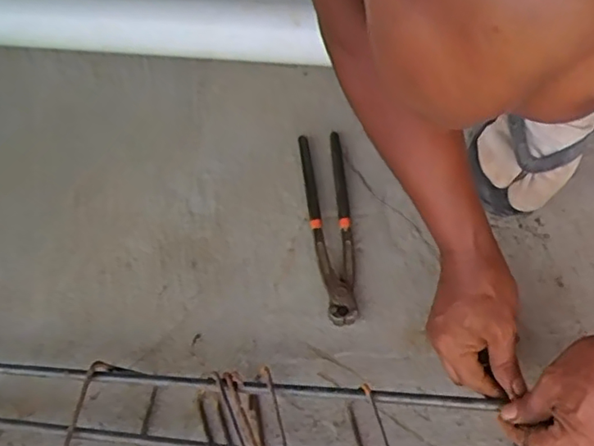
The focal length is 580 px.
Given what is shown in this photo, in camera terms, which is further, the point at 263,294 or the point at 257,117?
the point at 257,117

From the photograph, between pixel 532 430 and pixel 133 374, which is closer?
pixel 532 430

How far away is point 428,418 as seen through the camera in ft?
1.71

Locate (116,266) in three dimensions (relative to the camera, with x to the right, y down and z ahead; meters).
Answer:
(-0.194, 0.047, 0.640)

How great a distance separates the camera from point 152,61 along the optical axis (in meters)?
0.79

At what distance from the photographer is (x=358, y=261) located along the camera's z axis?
1.972ft

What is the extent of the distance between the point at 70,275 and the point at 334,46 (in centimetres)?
38.8

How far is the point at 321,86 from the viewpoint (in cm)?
71.1

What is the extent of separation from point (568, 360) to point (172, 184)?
0.45 metres

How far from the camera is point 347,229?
0.61 m

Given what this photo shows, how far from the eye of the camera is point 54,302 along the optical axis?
626 mm

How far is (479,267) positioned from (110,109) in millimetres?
559

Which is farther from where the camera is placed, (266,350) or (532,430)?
(266,350)

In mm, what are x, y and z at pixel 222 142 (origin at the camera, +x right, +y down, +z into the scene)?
(-88, -95, 692)

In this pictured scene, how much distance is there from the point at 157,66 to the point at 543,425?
2.041 feet

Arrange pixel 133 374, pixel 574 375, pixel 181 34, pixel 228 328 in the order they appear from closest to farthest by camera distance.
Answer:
1. pixel 574 375
2. pixel 133 374
3. pixel 228 328
4. pixel 181 34

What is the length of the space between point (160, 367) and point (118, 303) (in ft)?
0.29

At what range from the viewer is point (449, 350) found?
43.9 centimetres

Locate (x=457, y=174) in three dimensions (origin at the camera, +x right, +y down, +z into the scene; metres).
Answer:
(0.121, -0.037, 0.432)

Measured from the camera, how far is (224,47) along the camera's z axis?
0.70 m

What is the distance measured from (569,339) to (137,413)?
414mm

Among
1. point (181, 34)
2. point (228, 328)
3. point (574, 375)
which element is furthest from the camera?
point (181, 34)

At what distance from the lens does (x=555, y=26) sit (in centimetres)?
20.8
